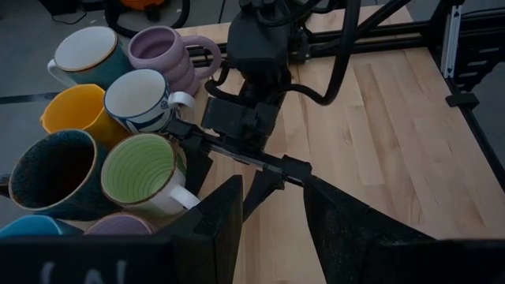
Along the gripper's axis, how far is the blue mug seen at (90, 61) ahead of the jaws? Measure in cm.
26.9 cm

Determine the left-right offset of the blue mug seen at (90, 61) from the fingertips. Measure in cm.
left by 23.7 cm

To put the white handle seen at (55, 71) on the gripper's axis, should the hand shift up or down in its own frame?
up

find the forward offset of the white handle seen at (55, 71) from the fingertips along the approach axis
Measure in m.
0.302 m

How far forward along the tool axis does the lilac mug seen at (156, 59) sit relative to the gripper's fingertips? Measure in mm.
279 mm

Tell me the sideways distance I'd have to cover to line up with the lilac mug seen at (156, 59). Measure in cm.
left by 14.8 cm

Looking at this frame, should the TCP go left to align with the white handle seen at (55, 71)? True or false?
true

